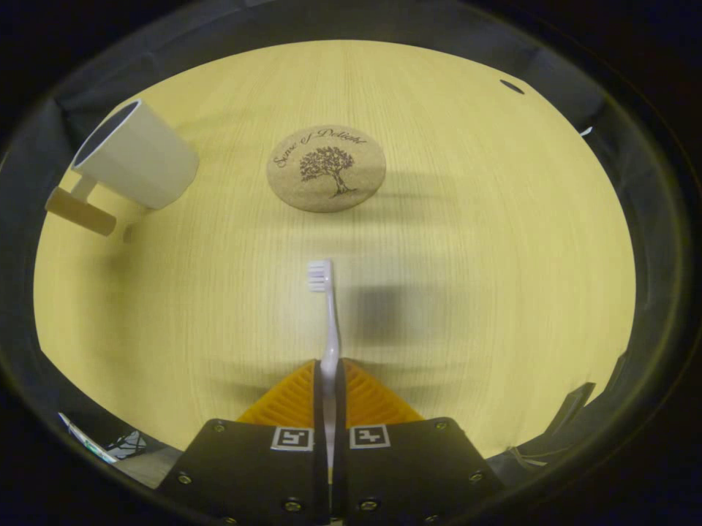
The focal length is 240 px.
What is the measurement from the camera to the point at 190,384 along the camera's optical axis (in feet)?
0.432

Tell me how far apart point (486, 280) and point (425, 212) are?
2.68 inches

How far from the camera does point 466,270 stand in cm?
15.0

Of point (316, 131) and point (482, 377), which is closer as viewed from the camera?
point (482, 377)

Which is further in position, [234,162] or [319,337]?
[234,162]

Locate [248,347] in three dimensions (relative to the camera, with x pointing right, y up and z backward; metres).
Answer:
(-0.067, -0.063, -0.141)

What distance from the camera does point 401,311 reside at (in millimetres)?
145

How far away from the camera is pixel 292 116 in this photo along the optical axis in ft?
0.671

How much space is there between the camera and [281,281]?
152mm

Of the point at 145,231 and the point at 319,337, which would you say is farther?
the point at 145,231

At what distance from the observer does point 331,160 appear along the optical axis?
179 mm

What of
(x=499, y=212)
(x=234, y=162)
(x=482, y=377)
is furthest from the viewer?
(x=234, y=162)

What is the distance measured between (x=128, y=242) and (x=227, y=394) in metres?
0.200

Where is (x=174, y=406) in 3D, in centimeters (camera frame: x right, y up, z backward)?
(-14.6, -13.5, -12.5)

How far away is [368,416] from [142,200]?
241 mm

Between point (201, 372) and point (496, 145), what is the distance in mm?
348

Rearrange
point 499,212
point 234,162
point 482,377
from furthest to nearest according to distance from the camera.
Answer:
point 234,162, point 499,212, point 482,377

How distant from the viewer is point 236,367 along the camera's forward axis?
5.37 inches

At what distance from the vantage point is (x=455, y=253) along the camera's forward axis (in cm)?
15.3

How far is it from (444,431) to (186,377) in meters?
0.180

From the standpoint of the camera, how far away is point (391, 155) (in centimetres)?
18.1

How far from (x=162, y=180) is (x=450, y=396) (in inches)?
11.27

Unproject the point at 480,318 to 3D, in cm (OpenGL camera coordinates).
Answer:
(8.8, -3.9, -14.1)
